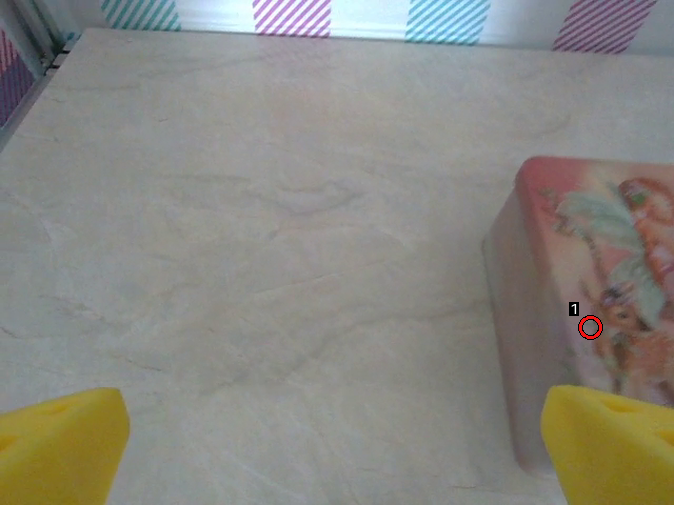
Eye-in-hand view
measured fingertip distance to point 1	16.1 centimeters
